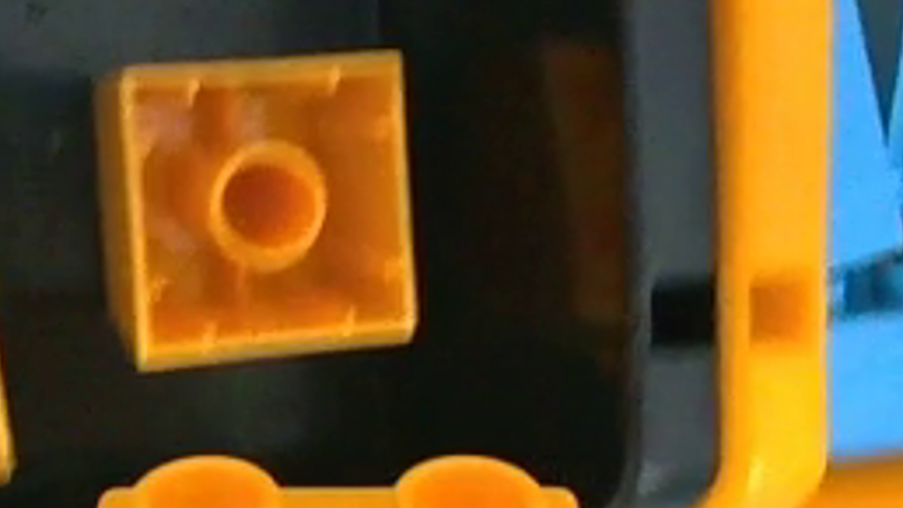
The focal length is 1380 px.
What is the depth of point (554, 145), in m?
0.145
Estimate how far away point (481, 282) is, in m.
0.166
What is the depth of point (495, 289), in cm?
16.3
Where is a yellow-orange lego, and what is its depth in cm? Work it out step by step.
Pixel: (253, 176)
Endpoints: (247, 60), (265, 357)
Apparent span = √((265 − 247)² + (357 − 60)²) = 298 px
Real span ≈ 3.3 cm
Depth = focal length × real span ÷ apparent span = 1380 × 3.3 ÷ 298 = 15.3 cm
